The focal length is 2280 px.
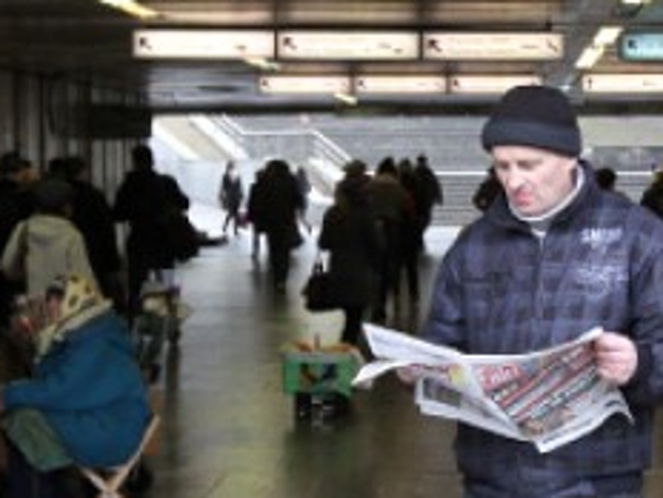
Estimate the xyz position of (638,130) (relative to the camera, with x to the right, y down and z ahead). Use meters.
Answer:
(8.93, -3.46, 66.13)

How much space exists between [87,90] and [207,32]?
48.7 ft

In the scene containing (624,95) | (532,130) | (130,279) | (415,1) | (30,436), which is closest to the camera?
(532,130)

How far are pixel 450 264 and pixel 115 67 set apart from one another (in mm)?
26378

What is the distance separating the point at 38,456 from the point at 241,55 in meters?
13.8

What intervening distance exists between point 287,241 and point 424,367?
25191mm

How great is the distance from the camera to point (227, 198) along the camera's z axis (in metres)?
51.1

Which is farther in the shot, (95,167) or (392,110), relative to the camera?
(392,110)

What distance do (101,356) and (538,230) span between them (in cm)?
492

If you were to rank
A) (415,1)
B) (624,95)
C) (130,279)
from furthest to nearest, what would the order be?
(624,95) → (130,279) → (415,1)

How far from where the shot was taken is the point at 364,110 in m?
47.1

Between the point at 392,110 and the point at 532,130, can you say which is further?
the point at 392,110

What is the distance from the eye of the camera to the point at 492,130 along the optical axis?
4.92 metres

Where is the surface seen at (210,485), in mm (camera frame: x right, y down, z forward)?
(-596, 1158, 11218)

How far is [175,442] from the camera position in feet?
42.3

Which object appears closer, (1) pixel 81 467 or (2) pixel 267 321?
(1) pixel 81 467

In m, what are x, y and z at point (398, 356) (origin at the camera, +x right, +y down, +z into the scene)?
(0.14, 0.22, 4.76)

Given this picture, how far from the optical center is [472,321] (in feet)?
16.7

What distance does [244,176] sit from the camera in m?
64.7

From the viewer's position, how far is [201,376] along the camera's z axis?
1699 centimetres

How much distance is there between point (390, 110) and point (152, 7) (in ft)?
88.4

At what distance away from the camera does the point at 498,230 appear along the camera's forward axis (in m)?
5.04

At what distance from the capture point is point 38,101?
108ft
